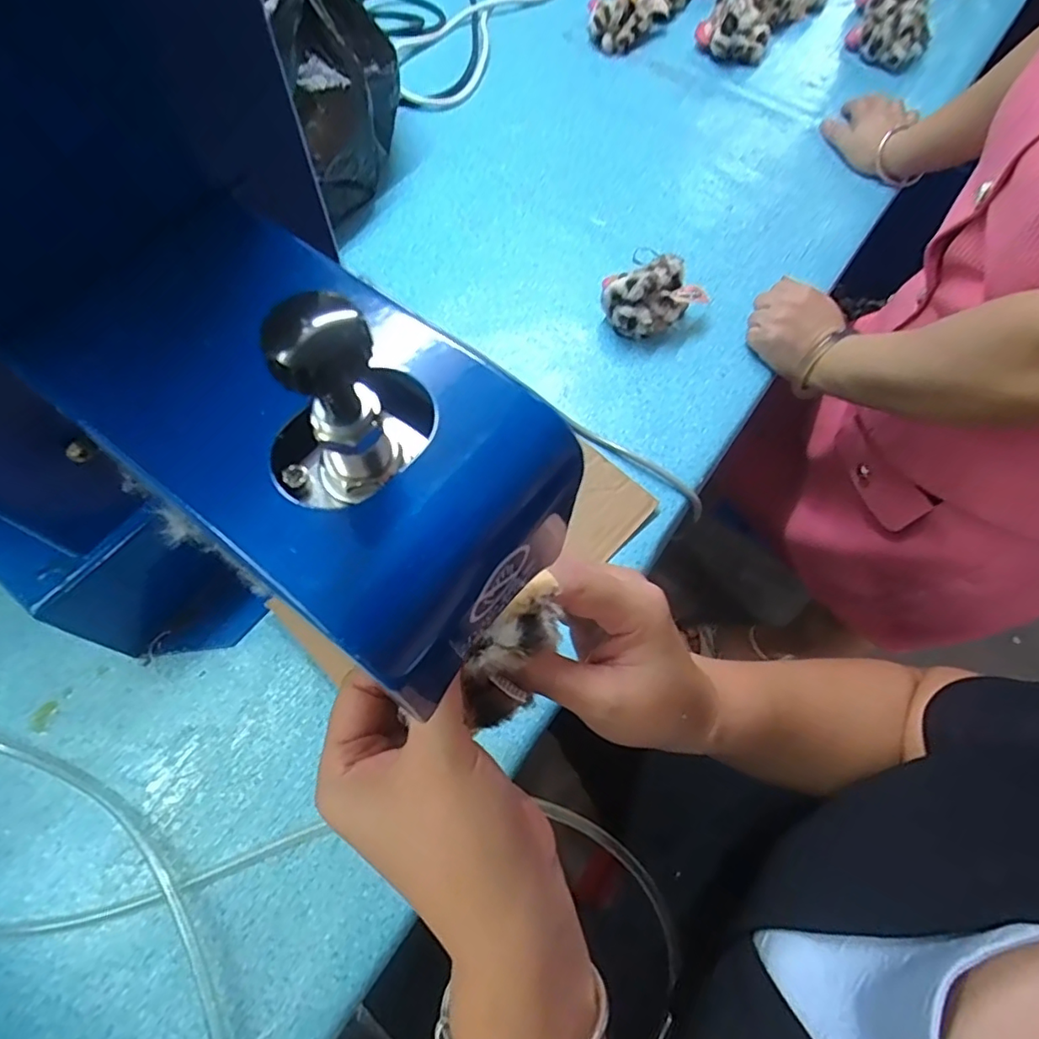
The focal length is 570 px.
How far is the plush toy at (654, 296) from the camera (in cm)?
52.7
